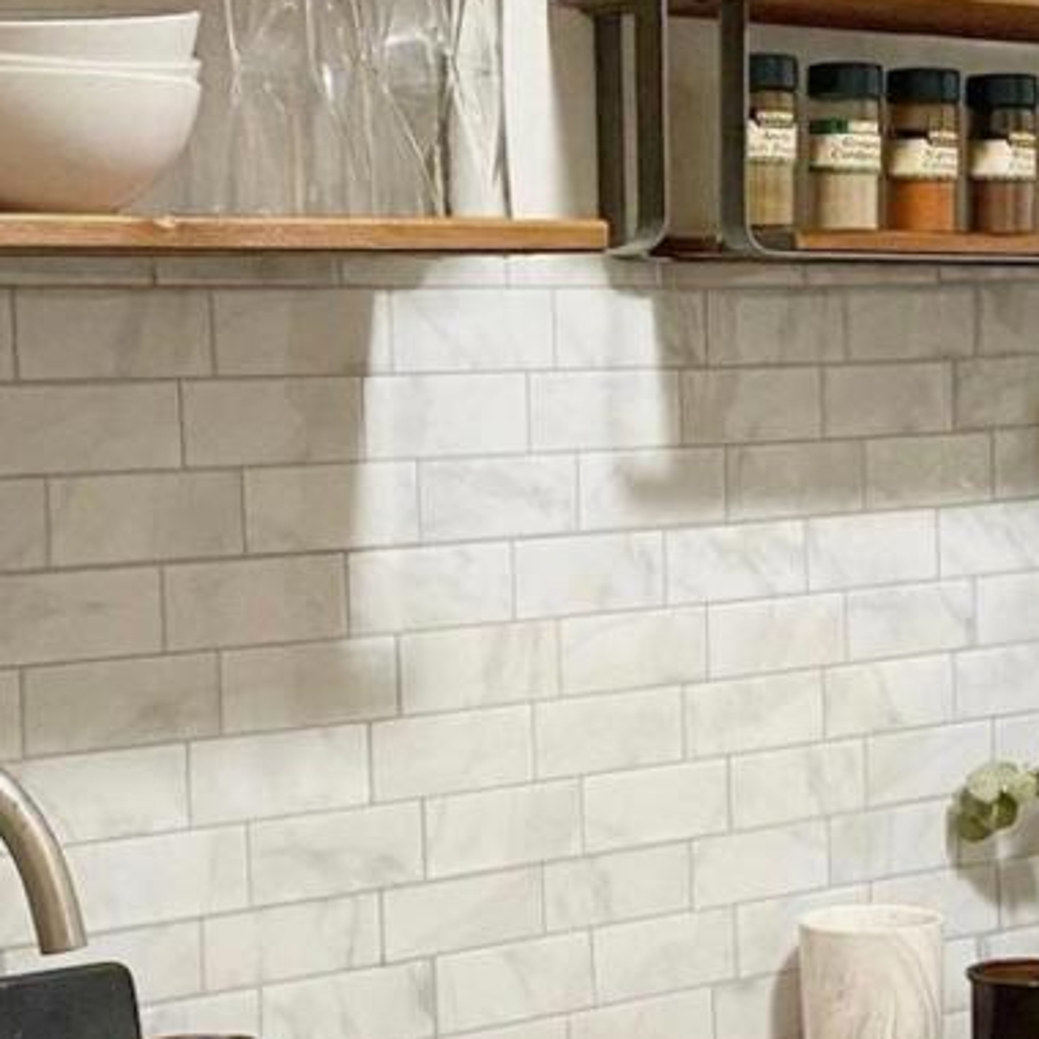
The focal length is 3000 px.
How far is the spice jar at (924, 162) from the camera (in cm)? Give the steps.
Edges: (925, 68), (924, 235)
Actual size: about 12.6 cm
Apparent size = sqrt((925 - 924)^2 + (235 - 68)^2) = 167 px
Distance from the camera = focal length * actual size / apparent size = 3000 * 12.6 / 167 = 226.3 cm
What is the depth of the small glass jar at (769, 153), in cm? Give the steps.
Edges: (774, 50), (772, 233)
Actual size: about 13.1 cm
Apparent size = sqrt((774 - 772)^2 + (233 - 50)^2) = 183 px
Distance from the camera = focal length * actual size / apparent size = 3000 * 13.1 / 183 = 214.8 cm
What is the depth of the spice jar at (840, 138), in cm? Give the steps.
Edges: (845, 61), (844, 234)
Actual size: about 12.7 cm
Apparent size = sqrt((845 - 844)^2 + (234 - 61)^2) = 173 px
Distance from the camera = focal length * actual size / apparent size = 3000 * 12.7 / 173 = 220.2 cm
